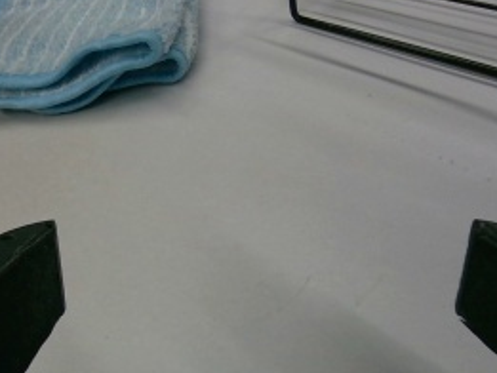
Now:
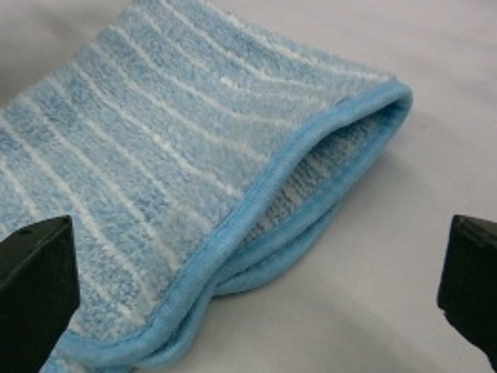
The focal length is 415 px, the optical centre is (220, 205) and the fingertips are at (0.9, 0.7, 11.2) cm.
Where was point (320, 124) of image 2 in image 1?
[88, 45]
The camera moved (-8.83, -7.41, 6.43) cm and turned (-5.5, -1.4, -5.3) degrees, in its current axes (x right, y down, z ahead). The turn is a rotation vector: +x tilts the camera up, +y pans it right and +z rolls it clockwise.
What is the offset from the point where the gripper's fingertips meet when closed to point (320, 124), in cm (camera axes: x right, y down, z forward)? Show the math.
In image 1: (88, 45)
Lens distortion: small
With the camera's turn undone = (88, 45) rotated by (5.5, 1.4, 5.3) degrees = (111, -13)
Shift in x = 111 - 320 = -209 px
Pixels from centre = 111 - 220 = -109 px
Depth = (focal length × move right - pixels from centre × move ahead) / shift = (415 × (-8.83) - (-109) × 6.43) / (-209) = (-3664.45 - (-700.87)) / (-209) = -2963.58 / (-209) = 14.2 cm
Right of the camera = (x - centre x) × depth / focal length = (320 - 220) × 14.2 / 415 = 3.4 cm
Down from the camera = (y - centre y) × depth / focal length = (124 - 205) × 14.2 / 415 = -2.8 cm
Offset = (right, down, depth) - fingertips = (3.4, -2.8, 14.2) - (0.9, 0.7, 11.2) = (2.5, -3.5, 3.0) cm
Between the fingers? no
